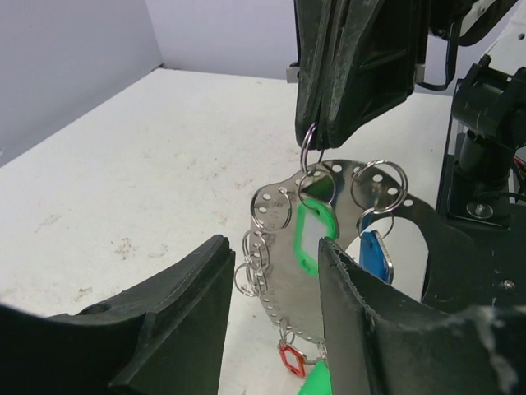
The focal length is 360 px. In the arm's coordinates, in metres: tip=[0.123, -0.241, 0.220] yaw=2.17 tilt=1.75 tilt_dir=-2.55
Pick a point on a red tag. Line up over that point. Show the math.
Red tag: at (292, 357)
Going straight down, the gripper lands: below the picture
Gap right in the picture: about -0.002 m
Gap up in the picture: about 0.052 m
Picture right, in the arm's axes = (cos(yaw), sin(yaw)) = (cos(2.17), sin(2.17)) = (-0.564, 0.826)
Picture up, in the arm's axes = (-sin(yaw), cos(yaw)) = (-0.826, -0.564)
Move = gap right * picture right + gap up * picture up = -0.002 * (-0.564, 0.826) + 0.052 * (-0.826, -0.564) = (-0.042, -0.031) m
Goal = tip + move = (0.123, -0.241) + (-0.042, -0.031) = (0.081, -0.272) m
Length of the move = sqrt((-0.042)^2 + (-0.031)^2) = 0.052 m
Lined up before moving (within 0.02 m)? 0.052 >= 0.02, so no
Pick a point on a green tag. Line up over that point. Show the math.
Green tag: at (316, 224)
Going straight down, the gripper lands: below the picture
Gap right in the picture: about 0.019 m
Gap up in the picture: about 0.016 m
Picture right, in the arm's axes = (cos(yaw), sin(yaw)) = (cos(2.17), sin(2.17)) = (-0.564, 0.826)
Picture up, in the arm's axes = (-sin(yaw), cos(yaw)) = (-0.826, -0.564)
Move = gap right * picture right + gap up * picture up = 0.019 * (-0.564, 0.826) + 0.016 * (-0.826, -0.564) = (-0.024, 0.007) m
Goal = tip + move = (0.123, -0.241) + (-0.024, 0.007) = (0.099, -0.234) m
Length of the move = sqrt((-0.024)^2 + 0.007^2) = 0.025 m
Lined up before moving (within 0.02 m)? 0.025 >= 0.02, so no
